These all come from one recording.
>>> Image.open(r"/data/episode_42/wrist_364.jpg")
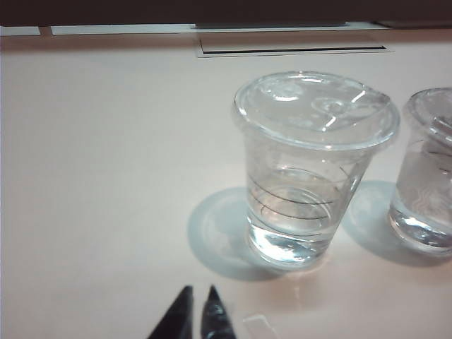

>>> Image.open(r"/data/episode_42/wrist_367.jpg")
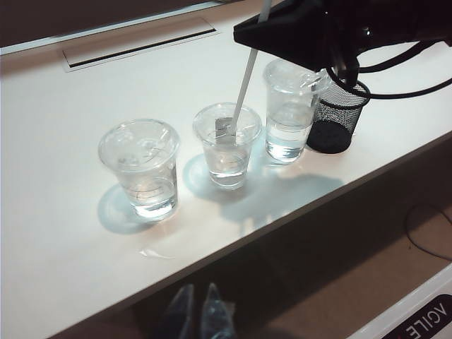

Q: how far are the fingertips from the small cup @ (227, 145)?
33.9 cm
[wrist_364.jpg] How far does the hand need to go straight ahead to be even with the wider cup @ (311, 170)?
9.0 cm
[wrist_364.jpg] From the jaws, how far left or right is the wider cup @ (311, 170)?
5.2 cm to the right
